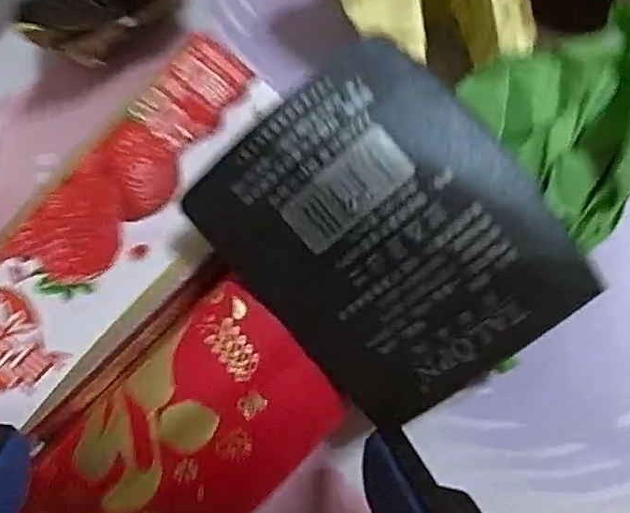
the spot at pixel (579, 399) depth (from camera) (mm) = 140
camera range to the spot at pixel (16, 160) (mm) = 213
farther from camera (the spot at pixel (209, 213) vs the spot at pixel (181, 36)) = spot at pixel (181, 36)
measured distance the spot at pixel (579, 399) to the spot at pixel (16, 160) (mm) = 218
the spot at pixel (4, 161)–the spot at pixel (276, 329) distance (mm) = 153
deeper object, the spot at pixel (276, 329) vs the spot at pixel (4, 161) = spot at pixel (4, 161)
